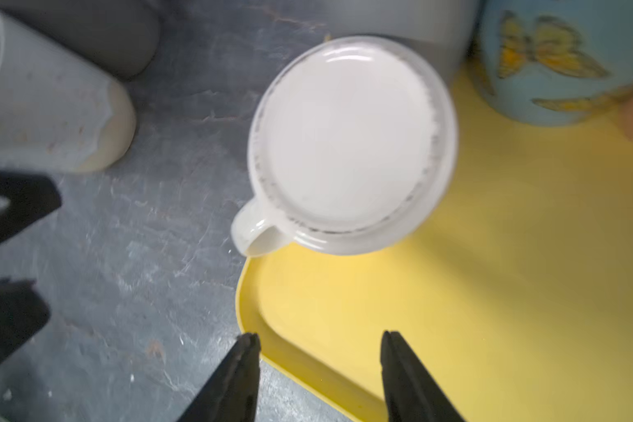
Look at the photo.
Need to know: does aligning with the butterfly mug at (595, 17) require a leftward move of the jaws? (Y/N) N.
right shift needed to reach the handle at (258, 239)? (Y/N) N.
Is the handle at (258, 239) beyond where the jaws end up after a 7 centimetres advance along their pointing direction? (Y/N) N.
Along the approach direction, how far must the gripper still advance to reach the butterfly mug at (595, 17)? Something like 36 millimetres.
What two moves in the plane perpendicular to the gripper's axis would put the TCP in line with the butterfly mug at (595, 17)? Go 87 millimetres right and 94 millimetres up.
